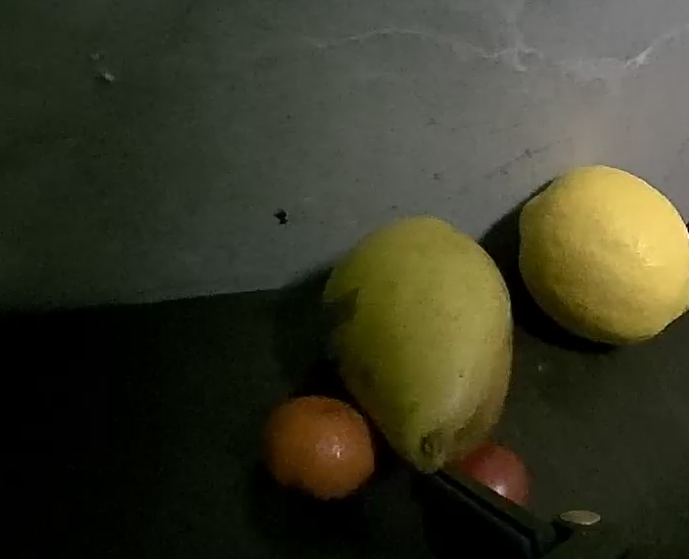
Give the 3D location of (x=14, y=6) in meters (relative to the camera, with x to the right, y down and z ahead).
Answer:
(-0.071, -0.062, 0.143)

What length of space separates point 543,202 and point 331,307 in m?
0.08

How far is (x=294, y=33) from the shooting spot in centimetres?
17.3

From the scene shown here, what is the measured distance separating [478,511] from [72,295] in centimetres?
14.4

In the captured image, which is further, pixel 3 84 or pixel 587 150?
pixel 587 150

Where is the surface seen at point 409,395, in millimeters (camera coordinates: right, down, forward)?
(15, 26, 166)

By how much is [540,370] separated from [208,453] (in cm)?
11.0

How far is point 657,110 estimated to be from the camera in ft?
0.77

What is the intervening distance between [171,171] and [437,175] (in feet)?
0.27

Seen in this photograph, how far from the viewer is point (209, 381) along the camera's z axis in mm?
208

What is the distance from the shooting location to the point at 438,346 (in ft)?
0.55

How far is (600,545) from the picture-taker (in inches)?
3.71

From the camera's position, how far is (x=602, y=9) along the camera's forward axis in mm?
195

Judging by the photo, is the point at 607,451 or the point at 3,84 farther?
the point at 607,451

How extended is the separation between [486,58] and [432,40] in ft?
0.06

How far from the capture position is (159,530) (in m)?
0.17

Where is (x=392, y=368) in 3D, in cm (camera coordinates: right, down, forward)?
(1.1, 2.0, 17.0)

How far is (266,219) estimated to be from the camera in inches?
8.50

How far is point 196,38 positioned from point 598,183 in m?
0.13

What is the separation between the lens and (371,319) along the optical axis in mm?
177
